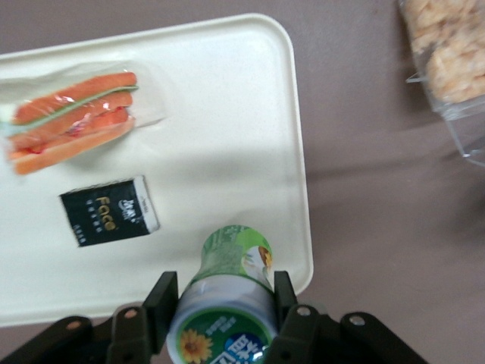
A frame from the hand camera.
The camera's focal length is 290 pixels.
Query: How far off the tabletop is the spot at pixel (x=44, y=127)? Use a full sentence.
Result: The spot at pixel (x=44, y=127) is 0.090 metres above the tabletop.
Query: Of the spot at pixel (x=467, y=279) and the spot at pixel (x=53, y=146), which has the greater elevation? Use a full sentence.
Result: The one that's higher is the spot at pixel (x=53, y=146).
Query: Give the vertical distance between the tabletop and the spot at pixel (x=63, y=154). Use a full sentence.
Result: Measured up from the tabletop, the spot at pixel (x=63, y=154) is at 0.079 metres.
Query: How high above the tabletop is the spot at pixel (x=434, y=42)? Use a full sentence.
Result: Relative to the tabletop, the height of the spot at pixel (x=434, y=42) is 0.040 metres.
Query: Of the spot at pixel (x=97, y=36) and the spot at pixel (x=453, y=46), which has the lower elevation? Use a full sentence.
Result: The one that's lower is the spot at pixel (x=97, y=36).
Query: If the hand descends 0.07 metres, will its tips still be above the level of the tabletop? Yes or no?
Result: yes
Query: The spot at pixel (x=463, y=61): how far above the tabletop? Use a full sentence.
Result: Relative to the tabletop, the height of the spot at pixel (x=463, y=61) is 0.051 metres.
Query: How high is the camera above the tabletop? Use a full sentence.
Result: The camera is 0.276 metres above the tabletop.
